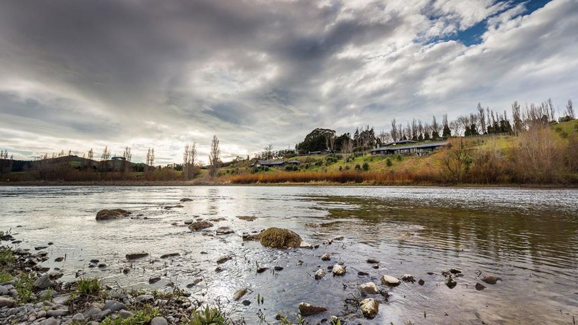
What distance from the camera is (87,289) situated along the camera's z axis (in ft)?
17.0

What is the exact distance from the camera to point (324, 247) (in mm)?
9297

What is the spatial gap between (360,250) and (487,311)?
14.4 feet

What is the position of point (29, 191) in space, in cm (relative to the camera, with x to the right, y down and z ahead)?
(-4827, 542, 4762)

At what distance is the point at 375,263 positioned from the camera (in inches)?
289

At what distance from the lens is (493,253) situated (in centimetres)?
805

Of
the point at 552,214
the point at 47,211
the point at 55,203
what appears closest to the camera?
the point at 552,214

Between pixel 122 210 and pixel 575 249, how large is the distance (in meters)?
23.1

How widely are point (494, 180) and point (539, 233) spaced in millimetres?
49396

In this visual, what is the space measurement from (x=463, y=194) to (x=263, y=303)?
118ft

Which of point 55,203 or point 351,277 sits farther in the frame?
point 55,203

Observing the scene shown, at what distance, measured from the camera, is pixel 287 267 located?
7141 millimetres

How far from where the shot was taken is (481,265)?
7.02 metres

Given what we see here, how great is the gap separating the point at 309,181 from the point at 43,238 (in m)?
62.6

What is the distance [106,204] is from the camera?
25.4 m

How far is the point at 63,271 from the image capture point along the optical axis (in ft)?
22.3

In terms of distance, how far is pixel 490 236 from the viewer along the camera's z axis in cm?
1050

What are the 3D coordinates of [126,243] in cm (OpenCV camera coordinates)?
(-643, 319, 1013)

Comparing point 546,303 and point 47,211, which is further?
point 47,211

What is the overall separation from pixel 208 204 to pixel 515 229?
22.9 metres

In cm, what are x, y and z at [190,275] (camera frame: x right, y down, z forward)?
(-254, 292, 662)

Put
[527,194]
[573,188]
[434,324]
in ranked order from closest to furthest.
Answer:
[434,324] → [527,194] → [573,188]

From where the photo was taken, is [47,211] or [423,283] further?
[47,211]
